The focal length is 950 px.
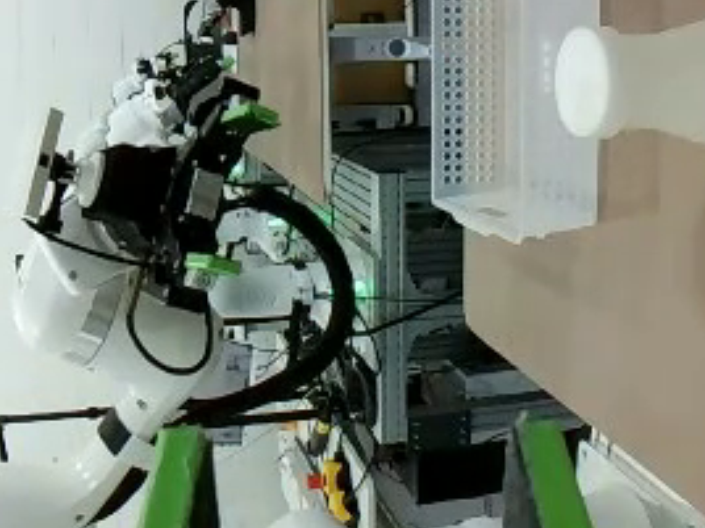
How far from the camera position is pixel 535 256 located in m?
0.88

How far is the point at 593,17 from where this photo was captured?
0.73m

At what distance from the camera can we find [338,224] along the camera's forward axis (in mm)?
2167

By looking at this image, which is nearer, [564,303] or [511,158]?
[564,303]

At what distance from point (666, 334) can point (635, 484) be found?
0.35m

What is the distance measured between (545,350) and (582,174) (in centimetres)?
19.2

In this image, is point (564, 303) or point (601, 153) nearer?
point (601, 153)

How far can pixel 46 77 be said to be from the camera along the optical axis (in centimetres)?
421.8

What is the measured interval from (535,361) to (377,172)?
3.601 ft

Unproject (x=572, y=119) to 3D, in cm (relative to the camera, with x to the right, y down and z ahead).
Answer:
(10.6, -6.9, 44.6)

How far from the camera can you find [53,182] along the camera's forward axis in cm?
62.5

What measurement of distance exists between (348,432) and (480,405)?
306 millimetres

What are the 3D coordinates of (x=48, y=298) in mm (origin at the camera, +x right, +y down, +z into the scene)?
(-219, 26, 665)

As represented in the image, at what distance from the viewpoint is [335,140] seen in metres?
2.36

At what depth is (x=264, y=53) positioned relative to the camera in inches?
88.97

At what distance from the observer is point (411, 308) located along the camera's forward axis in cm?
194.2

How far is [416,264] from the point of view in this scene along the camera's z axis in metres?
2.15

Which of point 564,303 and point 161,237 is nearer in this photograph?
point 161,237

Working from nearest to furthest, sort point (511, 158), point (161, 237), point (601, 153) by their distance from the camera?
1. point (161, 237)
2. point (601, 153)
3. point (511, 158)

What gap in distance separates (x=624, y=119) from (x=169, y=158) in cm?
33.0

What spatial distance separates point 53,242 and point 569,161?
402mm

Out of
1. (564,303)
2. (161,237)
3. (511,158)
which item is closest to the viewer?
(161,237)

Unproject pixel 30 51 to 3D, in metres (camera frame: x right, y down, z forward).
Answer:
(-1.491, -0.980, 4.168)
